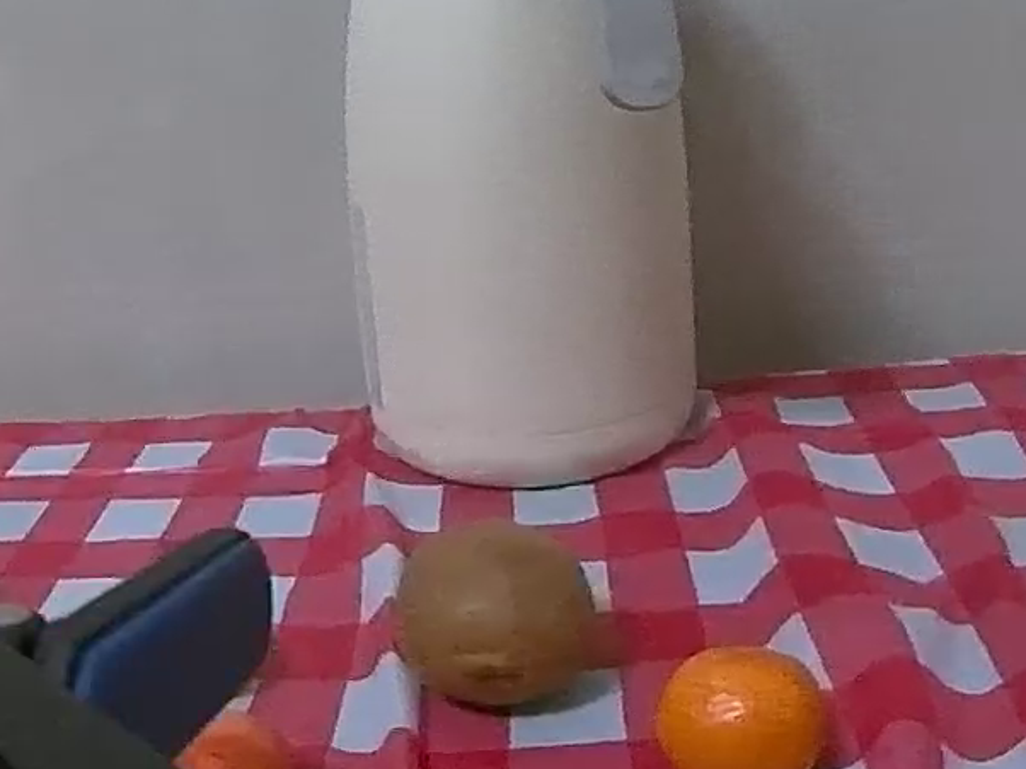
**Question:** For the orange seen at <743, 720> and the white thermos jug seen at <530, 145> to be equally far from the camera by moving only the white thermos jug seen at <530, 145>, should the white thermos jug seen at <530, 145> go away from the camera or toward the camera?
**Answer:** toward the camera

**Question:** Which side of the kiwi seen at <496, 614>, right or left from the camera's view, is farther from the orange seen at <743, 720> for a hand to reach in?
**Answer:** left

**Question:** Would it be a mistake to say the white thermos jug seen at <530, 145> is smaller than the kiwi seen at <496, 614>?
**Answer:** yes

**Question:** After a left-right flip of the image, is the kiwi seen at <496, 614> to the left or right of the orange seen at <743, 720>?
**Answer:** right

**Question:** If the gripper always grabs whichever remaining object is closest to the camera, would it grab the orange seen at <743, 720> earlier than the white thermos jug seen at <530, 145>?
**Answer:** yes

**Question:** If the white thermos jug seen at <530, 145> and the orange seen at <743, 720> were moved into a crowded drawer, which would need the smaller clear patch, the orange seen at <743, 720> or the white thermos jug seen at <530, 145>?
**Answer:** the orange

